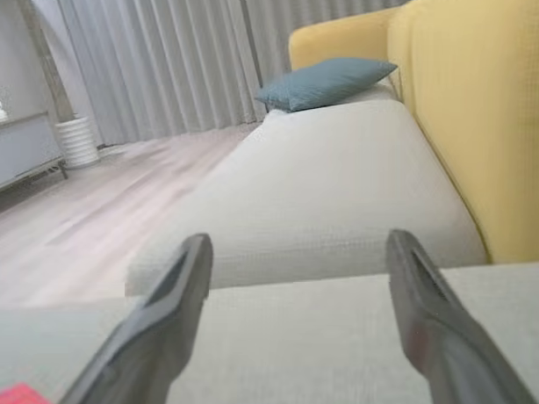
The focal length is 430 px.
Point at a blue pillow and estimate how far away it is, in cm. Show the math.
Position in the image: (326, 82)
Edge pixels: (265, 103), (389, 62)
Apparent size = √((389 − 265)² + (103 − 62)²) = 131 px
Actual size ≈ 51.9 cm
Depth = focal length × actual size ÷ apparent size = 430 × 51.9 ÷ 131 = 170.4 cm
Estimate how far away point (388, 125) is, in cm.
113.8
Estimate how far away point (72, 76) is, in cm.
373.1
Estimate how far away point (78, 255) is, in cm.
167.2
